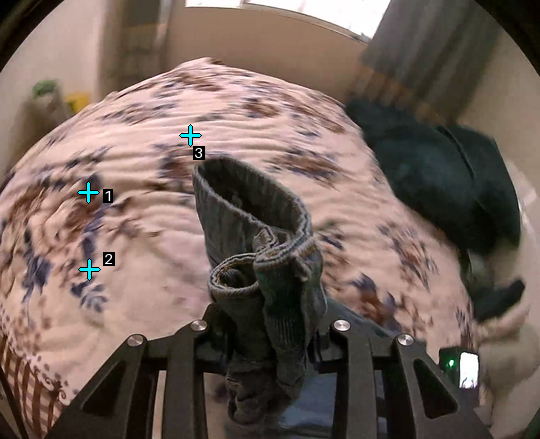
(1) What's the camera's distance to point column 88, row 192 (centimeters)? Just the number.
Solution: 32.1
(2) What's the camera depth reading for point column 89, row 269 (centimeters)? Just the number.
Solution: 24.6
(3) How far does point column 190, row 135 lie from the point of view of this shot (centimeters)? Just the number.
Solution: 53.2
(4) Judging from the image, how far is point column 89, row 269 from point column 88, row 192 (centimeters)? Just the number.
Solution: 17.4
